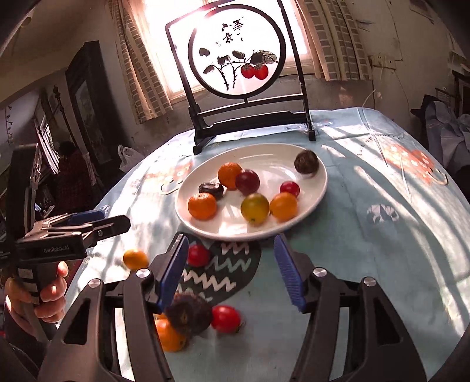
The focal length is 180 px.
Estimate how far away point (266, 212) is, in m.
0.228
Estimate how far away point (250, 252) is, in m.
0.218
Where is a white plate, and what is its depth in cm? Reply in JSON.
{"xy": [271, 161], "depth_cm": 36.3}
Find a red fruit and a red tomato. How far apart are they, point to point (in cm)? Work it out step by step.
Red fruit: at (289, 186), depth ~ 25.0 cm
Red tomato: at (226, 318), depth ~ 13.7 cm
Offset across the image ~ 15.2 cm
Depth offset = 25.0 - 13.7 = 11.3 cm
Total distance = sqrt(offset across the image**2 + depth offset**2) = sqrt(15.2**2 + 11.3**2) = 18.9 cm
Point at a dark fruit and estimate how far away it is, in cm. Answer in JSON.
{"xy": [305, 163], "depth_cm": 28.4}
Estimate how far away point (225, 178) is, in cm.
31.3
